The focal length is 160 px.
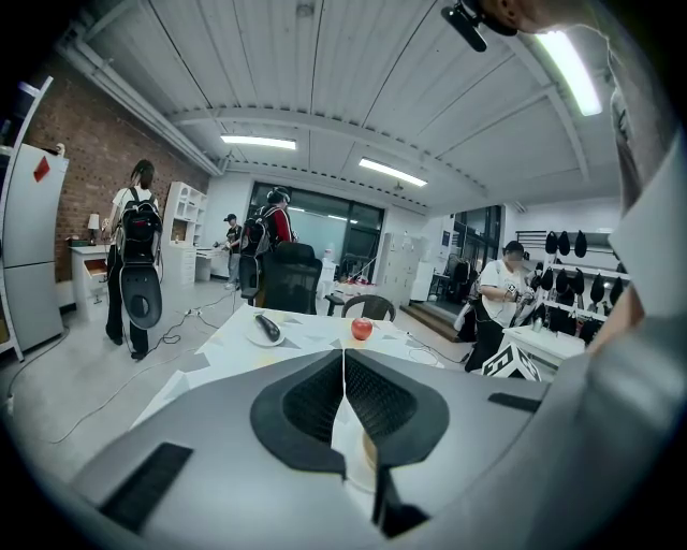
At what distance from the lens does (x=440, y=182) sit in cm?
273.4

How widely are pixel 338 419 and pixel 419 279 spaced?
4.336m

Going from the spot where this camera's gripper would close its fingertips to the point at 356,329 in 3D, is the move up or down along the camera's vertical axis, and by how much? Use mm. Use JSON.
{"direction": "down", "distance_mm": 152}

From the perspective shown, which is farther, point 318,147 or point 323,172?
point 323,172

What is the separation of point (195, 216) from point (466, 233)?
7.534m

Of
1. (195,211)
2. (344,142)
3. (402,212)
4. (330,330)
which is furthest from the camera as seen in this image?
(402,212)

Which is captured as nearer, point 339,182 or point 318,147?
point 318,147

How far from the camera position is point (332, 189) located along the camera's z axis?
147.59 inches

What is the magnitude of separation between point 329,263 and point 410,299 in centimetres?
233.5

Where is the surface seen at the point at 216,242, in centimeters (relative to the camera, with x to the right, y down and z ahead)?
(-285.9, -66.9, 315.8)

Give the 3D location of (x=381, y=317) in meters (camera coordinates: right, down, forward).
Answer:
(0.420, 0.480, 1.626)

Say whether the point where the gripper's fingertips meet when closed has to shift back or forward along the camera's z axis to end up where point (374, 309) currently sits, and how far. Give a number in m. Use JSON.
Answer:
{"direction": "forward", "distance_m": 1.581}

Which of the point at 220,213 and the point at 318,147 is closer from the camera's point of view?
the point at 318,147

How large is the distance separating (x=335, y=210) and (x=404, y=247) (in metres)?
2.022

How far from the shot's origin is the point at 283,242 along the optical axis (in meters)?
1.308

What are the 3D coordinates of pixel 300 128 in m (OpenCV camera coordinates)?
(-0.638, -2.221, 1.996)

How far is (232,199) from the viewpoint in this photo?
327.4 centimetres

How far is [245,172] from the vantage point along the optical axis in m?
3.262

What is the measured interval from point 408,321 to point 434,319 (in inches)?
23.40

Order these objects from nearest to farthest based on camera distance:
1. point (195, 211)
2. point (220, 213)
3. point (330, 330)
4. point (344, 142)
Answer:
point (330, 330) < point (344, 142) < point (195, 211) < point (220, 213)

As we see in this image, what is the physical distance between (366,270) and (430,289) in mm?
2109

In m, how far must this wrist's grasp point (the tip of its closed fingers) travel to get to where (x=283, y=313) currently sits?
0.627

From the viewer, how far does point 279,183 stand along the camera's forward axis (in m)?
3.656

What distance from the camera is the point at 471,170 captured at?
2.050 meters

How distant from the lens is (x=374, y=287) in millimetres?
3938

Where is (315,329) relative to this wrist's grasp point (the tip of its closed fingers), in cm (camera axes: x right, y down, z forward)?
(-10.6, 16.4, 47.5)

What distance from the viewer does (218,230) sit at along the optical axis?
324.1 cm
